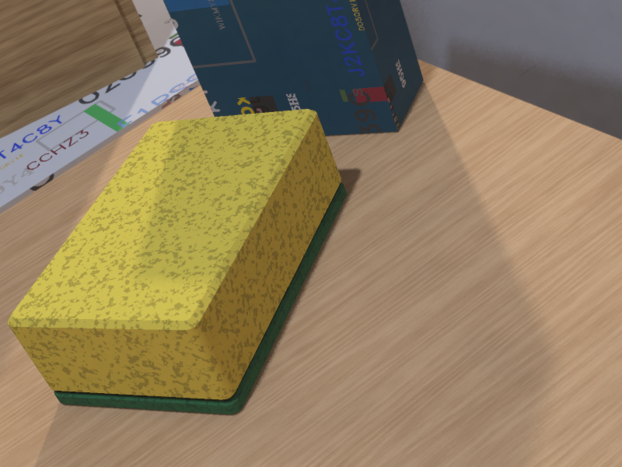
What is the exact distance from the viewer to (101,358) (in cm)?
34.3

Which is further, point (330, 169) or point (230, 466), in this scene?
point (330, 169)

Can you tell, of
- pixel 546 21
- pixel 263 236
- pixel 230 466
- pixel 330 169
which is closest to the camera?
pixel 230 466

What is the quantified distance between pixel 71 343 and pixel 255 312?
0.060 metres

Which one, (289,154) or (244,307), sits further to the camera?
(289,154)

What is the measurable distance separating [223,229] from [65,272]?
57mm

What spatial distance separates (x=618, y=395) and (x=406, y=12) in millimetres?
955

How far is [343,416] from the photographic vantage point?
0.325 metres

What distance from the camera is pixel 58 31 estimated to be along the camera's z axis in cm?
53.7

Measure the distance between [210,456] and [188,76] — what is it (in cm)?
25.7

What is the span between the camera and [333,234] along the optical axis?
1.309 feet

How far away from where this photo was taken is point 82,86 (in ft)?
1.822

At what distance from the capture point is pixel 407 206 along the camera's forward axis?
398mm

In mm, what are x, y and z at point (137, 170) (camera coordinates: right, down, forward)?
(-65, -24, 399)

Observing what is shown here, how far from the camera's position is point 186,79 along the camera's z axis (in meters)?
0.536

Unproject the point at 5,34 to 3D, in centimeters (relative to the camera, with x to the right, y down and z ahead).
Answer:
(-15.1, -9.8, 52.8)

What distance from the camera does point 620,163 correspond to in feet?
1.237
